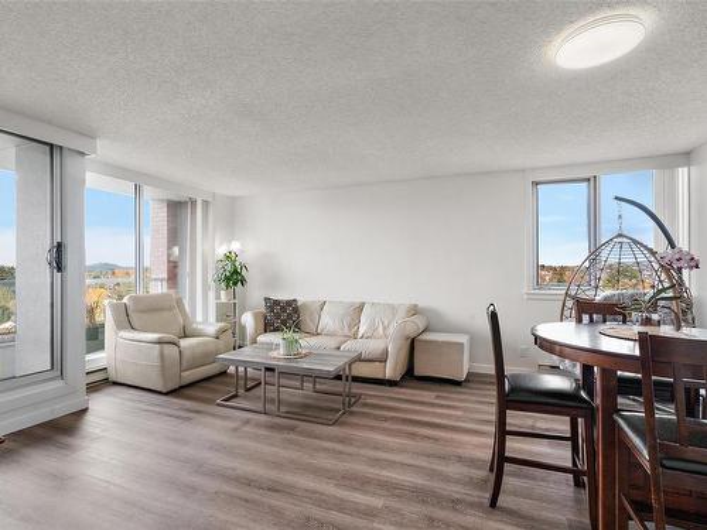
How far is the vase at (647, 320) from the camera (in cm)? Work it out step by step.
Endpoints: (631, 318), (660, 320)
Actual size ≈ 16.2 cm
Size in pixels = sqrt((660 - 631)^2 + (320 - 318)^2) = 29 px
Focal length ≈ 370 px
Distance = focal length * actual size / size in pixels = 370 * 16.2 / 29 = 206.7 cm
